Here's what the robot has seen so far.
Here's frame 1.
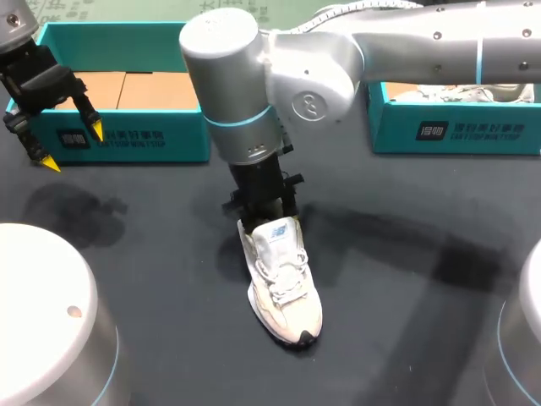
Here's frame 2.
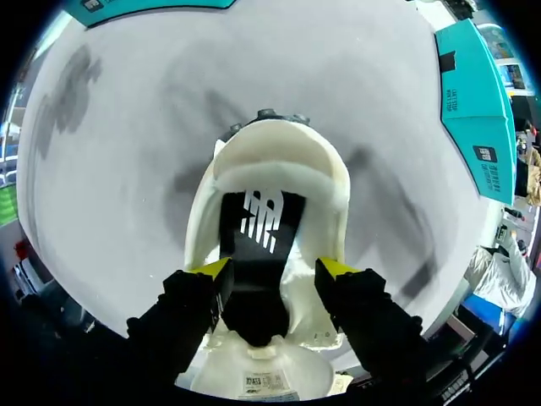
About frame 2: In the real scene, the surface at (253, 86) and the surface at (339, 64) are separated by 10.2 cm, point to point.
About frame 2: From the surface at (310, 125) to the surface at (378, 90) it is 11.0 cm.
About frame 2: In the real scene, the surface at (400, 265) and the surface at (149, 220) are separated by 34.9 cm, point to point.
